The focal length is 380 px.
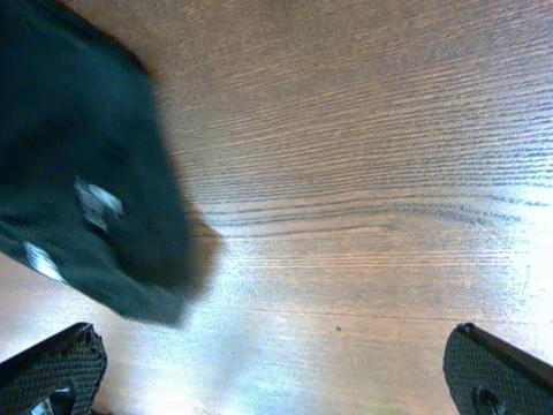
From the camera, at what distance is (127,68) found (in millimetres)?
219

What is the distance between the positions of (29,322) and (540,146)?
563 mm

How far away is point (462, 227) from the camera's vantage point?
203mm

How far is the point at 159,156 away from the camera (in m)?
0.249

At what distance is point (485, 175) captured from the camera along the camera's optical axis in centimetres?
18.5

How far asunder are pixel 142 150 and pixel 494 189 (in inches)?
8.34

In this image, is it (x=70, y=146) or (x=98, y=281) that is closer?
(x=70, y=146)

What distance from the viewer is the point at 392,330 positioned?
263 millimetres

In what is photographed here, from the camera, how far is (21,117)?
261 millimetres

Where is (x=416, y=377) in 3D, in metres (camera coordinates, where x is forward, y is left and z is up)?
(0.280, -0.105, -0.128)

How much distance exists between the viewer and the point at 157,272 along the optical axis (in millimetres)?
319

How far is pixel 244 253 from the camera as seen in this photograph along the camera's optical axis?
271mm

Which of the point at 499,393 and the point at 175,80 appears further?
the point at 175,80

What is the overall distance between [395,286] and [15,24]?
0.288 meters

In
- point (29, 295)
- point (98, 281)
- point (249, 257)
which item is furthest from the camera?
point (29, 295)

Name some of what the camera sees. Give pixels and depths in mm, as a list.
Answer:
- garment [35,150]: 275 mm

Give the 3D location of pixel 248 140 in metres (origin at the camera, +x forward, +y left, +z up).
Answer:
(0.220, 0.017, 0.040)
